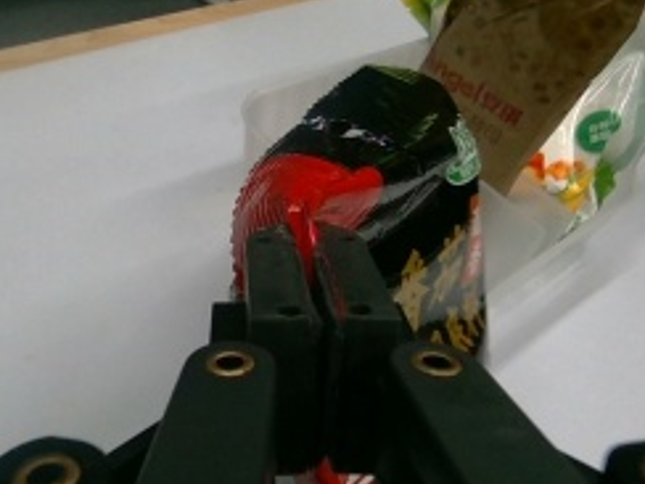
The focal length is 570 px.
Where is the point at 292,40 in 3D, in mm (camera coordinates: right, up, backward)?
(-28, 177, -502)

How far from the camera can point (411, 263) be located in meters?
0.169

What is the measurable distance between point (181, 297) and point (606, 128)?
262mm

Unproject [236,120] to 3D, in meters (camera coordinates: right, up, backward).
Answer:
(-0.064, 0.089, -0.415)

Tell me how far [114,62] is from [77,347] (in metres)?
0.251

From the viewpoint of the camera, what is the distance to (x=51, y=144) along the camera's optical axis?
35.7 centimetres

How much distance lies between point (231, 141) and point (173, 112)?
50 millimetres

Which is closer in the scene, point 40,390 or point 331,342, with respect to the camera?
point 331,342

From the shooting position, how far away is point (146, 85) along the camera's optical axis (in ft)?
1.369

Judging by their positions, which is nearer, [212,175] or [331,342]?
[331,342]

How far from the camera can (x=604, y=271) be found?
40.1 cm

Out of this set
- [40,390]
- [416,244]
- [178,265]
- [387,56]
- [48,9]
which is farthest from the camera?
[48,9]

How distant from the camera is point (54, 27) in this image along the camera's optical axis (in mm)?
1544

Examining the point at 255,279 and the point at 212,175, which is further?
the point at 212,175

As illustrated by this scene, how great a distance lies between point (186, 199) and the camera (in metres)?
0.354

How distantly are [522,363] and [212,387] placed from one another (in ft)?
0.981

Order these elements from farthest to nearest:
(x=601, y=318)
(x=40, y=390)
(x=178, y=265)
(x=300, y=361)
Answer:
(x=601, y=318) > (x=178, y=265) > (x=40, y=390) > (x=300, y=361)

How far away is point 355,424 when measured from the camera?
0.274 feet

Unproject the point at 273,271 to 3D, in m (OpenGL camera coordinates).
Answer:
(-0.008, -0.005, -0.093)

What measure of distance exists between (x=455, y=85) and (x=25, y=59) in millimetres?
337

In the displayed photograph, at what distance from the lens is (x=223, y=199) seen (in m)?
0.362

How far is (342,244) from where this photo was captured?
10.8cm

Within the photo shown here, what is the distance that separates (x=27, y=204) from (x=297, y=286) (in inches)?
11.40
